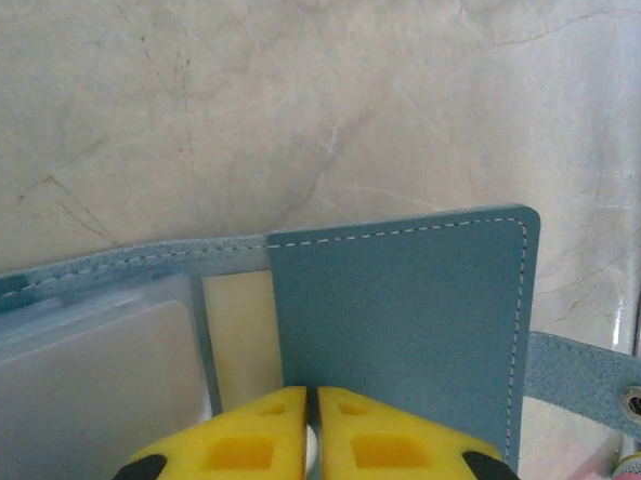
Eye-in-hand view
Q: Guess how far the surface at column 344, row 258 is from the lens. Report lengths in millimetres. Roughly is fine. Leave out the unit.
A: 89
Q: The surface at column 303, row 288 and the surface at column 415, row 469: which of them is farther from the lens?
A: surface at column 303, row 288
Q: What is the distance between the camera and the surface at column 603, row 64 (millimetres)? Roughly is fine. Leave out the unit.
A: 185
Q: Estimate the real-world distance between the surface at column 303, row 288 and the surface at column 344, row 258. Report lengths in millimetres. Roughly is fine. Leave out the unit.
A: 11
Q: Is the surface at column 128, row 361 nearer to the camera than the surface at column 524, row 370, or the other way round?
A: surface at column 128, row 361
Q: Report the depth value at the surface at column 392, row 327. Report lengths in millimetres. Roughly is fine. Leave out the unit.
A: 94
